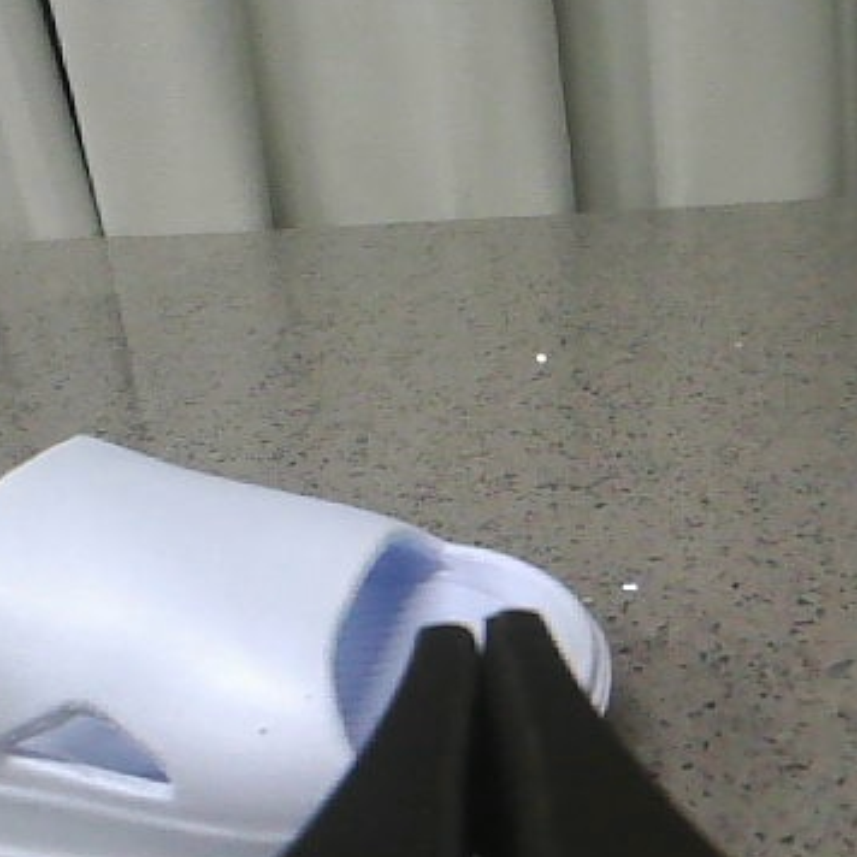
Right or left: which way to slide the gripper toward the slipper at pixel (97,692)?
Left
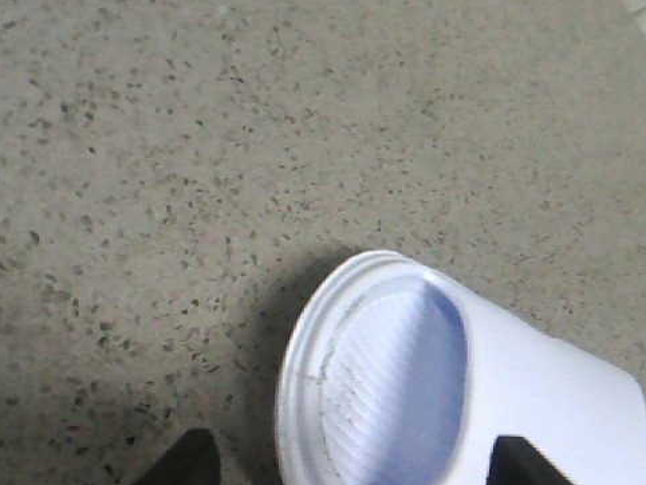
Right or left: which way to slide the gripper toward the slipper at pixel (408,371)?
Right
